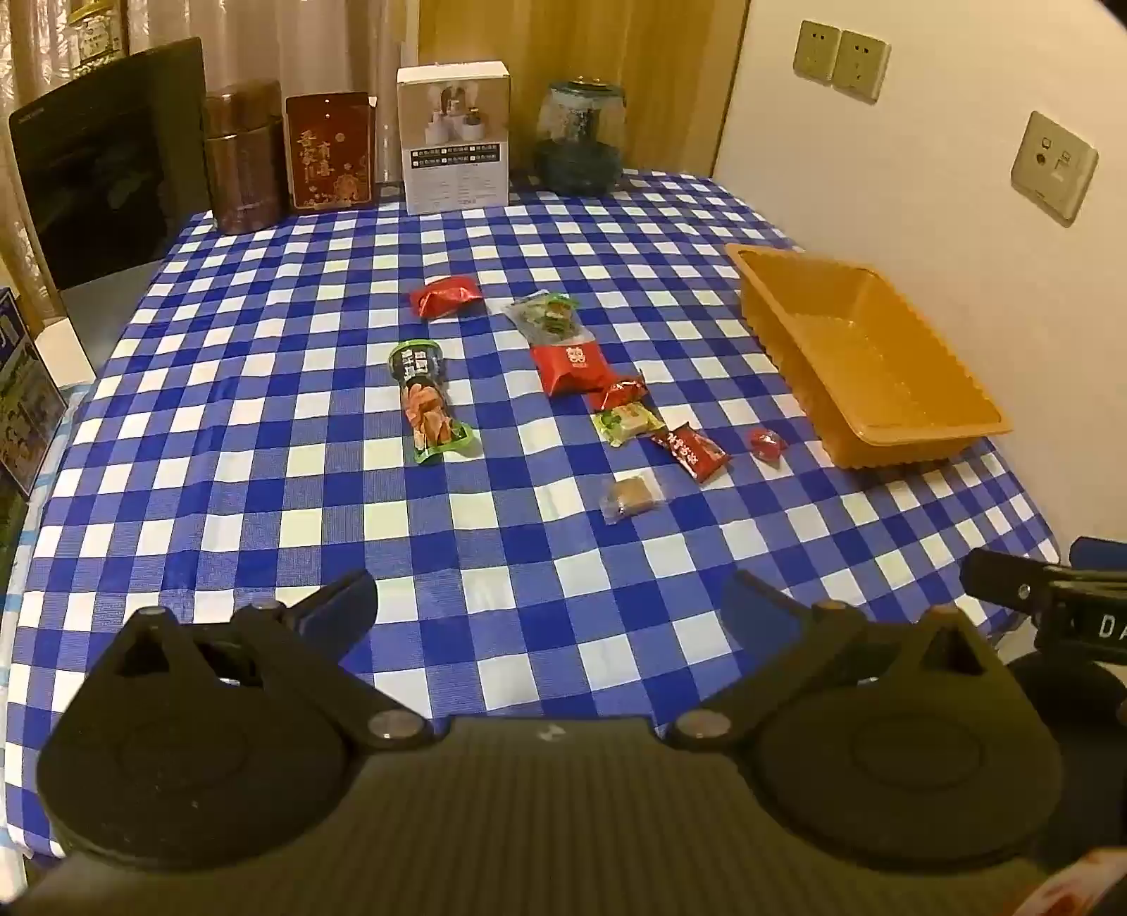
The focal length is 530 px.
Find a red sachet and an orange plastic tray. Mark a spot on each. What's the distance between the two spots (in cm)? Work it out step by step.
Red sachet: pixel (573, 367), depth ~ 38.8 cm
Orange plastic tray: pixel (882, 389), depth ~ 44.8 cm
Difference in the image plane ~ 31.6 cm
Depth difference = 44.8 - 38.8 = 6.0 cm
Total distance = sqrt(difference in the image plane**2 + depth difference**2) = sqrt(31.6**2 + 6.0**2) = 32.2 cm
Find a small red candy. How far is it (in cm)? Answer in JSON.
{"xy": [768, 447], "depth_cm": 36.1}
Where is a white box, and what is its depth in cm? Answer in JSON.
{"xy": [451, 106], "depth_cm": 51.9}
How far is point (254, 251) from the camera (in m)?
0.530
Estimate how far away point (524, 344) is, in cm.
43.8
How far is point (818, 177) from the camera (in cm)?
59.0
